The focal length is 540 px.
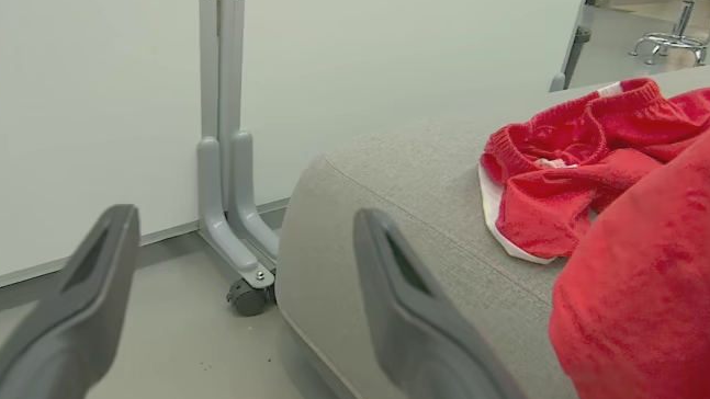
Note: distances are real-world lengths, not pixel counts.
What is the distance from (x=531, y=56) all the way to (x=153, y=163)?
3.094 ft

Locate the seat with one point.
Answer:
[405, 191]

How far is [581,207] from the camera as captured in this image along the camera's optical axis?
1.542 feet

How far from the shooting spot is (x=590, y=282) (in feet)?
0.793

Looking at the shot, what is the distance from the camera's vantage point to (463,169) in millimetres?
569

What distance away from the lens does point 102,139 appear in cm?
74.0

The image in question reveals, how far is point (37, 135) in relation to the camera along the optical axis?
2.199ft

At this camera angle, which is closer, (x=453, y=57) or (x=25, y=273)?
(x=25, y=273)

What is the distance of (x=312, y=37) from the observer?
92.3 cm

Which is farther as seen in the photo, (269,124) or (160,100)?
(269,124)

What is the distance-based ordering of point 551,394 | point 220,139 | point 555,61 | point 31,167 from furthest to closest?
point 555,61 → point 220,139 → point 31,167 → point 551,394

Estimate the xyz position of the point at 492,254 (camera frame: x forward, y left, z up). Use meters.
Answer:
(0.475, -0.109, -0.045)

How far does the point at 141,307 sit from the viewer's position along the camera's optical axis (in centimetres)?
81.0

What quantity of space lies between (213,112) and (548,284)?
1.935 feet

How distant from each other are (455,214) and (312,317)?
21.8 cm

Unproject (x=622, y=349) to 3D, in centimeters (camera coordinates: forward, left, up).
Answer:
(23.0, -10.0, -5.7)

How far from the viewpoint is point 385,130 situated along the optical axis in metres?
0.667

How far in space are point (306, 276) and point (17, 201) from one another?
17.12 inches
